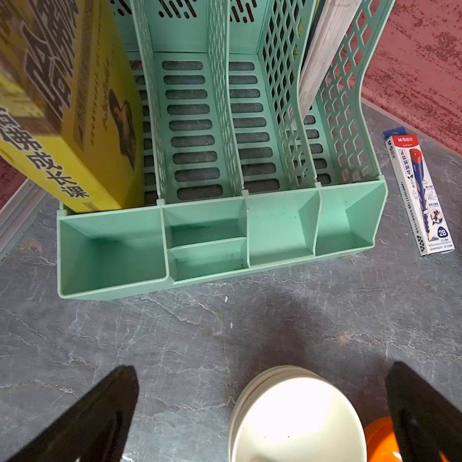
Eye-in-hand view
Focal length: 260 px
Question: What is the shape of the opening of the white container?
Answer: Round

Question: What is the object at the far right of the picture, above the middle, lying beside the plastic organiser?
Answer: A small, narrow box

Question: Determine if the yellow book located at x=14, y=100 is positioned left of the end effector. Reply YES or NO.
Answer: YES.

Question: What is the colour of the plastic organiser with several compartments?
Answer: The organiser is light green.

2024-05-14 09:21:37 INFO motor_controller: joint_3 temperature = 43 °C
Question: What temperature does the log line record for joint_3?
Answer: 43 °C

